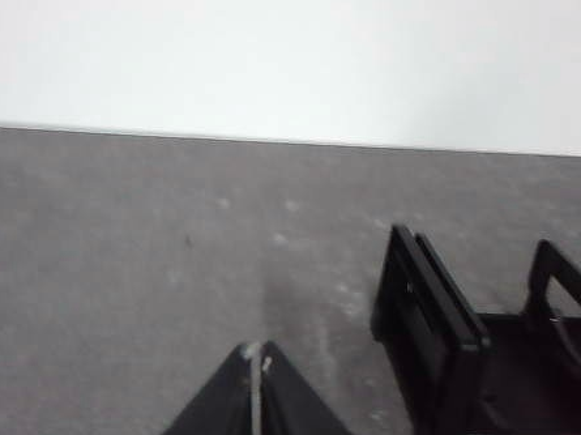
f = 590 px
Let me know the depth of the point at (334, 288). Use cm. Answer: 43.8 cm.
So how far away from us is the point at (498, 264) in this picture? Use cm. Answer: 50.0 cm.
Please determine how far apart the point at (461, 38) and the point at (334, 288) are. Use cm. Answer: 41.3 cm.
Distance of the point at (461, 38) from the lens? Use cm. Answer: 71.0 cm.
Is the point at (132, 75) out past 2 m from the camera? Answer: No.
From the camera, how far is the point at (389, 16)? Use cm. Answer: 69.4 cm.
